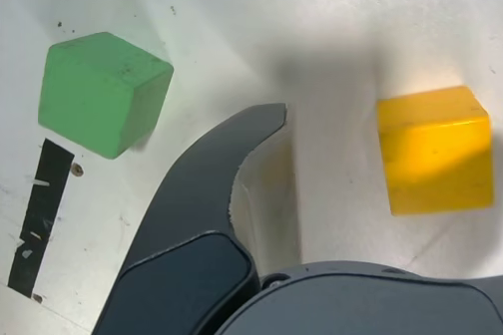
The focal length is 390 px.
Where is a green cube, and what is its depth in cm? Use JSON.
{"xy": [103, 92], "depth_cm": 16.5}
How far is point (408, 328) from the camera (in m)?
0.053
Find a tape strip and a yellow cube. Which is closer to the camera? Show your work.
Tape strip: pixel (39, 217), depth: about 26.1 cm
Yellow cube: pixel (433, 150), depth: about 14.9 cm
Compare the depths: 14.9 < 26.1
Closer: yellow cube
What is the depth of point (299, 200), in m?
0.219
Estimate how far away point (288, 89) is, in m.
0.192
